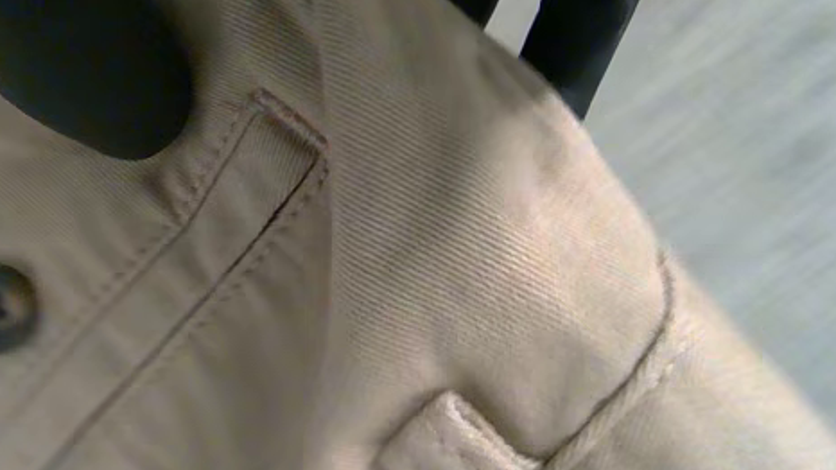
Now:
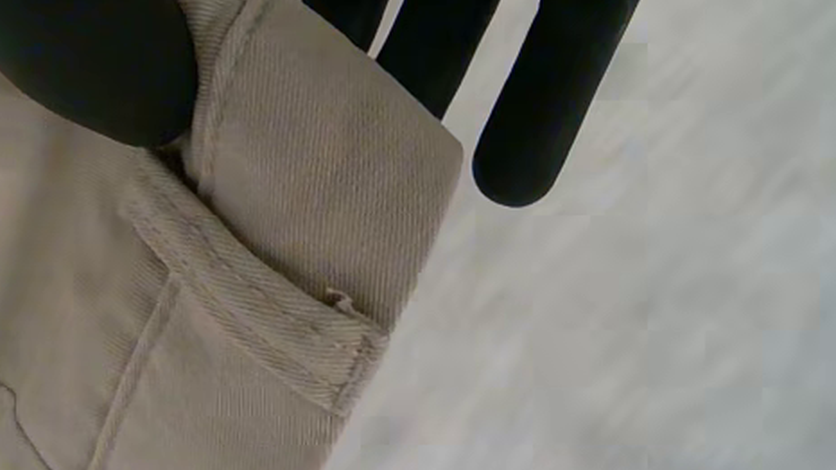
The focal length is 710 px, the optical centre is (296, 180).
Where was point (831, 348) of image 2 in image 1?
out of view
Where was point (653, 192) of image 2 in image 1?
[825, 282]
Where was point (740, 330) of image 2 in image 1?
out of view
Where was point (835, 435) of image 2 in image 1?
out of view
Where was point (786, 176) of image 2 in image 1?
out of view
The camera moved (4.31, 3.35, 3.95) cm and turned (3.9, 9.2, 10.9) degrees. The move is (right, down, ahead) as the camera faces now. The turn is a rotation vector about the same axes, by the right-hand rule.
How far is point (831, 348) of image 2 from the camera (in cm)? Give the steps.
Same point in image 1: out of view, so can't triangulate
Depth by eye ≈ 44.9 cm
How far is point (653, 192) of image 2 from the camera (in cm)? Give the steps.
Same point in image 1: (825, 282)
Lens distortion: small
With the camera's turn undone = (825, 282) rotated by (-3.9, -9.2, -10.9) degrees = (682, 236)
Parallax in y = 236 - 192 = 44 px
Pixels from centre = 236 - 180 = 56 px
Depth = (focal length × move down - pixels from centre × move ahead) / parallax = (710 × 3.35 - 56 × 3.95) / 44 = (2378.5 - 221.2) / 44 = 2157.3 / 44 = 49.0 cm
